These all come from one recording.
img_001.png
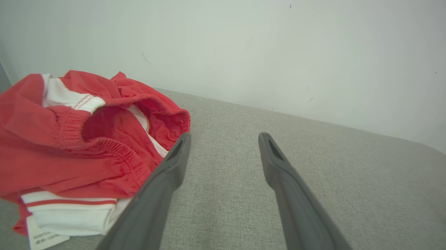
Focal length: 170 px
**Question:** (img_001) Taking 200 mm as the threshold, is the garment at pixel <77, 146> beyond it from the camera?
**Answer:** no

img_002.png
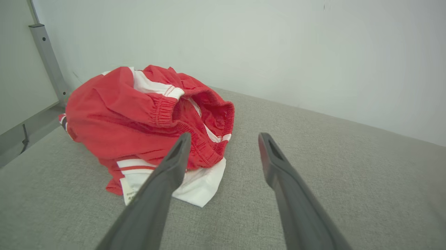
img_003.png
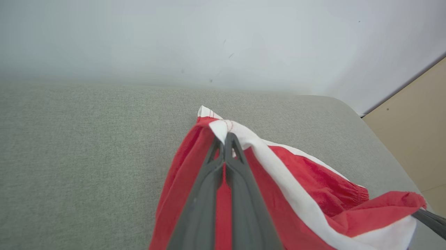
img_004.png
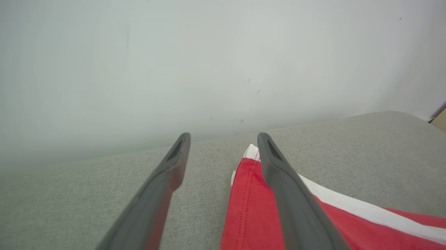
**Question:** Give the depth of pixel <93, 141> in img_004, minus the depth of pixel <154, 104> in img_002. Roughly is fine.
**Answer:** 205 mm

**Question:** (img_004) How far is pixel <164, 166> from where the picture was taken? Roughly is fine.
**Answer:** around 79 mm

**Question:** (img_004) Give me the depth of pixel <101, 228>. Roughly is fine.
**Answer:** around 167 mm

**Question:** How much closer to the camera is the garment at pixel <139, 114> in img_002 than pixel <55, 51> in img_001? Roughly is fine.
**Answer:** 361 mm

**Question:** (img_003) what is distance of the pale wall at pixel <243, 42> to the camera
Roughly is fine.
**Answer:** around 428 mm

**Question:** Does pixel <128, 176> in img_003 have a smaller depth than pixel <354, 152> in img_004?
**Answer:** yes

